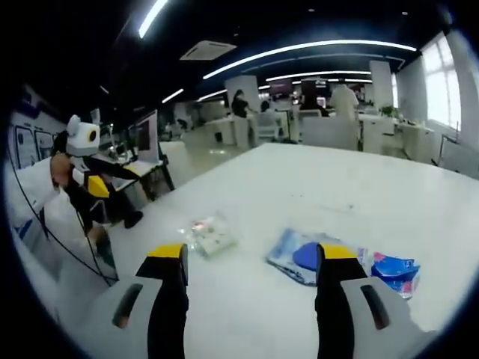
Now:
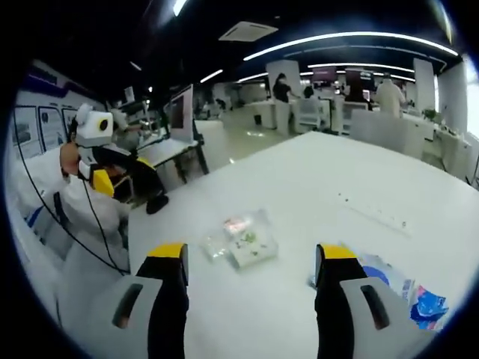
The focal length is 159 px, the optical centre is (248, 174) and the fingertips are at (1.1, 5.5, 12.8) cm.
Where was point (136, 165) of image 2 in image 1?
[123, 173]
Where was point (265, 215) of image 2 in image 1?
[225, 213]
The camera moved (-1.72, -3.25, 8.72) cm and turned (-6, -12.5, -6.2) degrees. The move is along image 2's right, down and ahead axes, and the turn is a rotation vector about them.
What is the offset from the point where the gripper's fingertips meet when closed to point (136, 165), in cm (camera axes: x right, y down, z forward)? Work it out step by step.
In image 1: (123, 173)
Lens distortion: too large to triangulate
Depth by eye: about 25.1 cm
Right of the camera: about -21.6 cm
Down from the camera: about -1.7 cm
Offset = (right, down, depth) - fingertips = (-21.6, -1.7, 25.1) - (1.1, 5.5, 12.8) = (-22.7, -7.2, 12.3) cm
Between the fingers? no
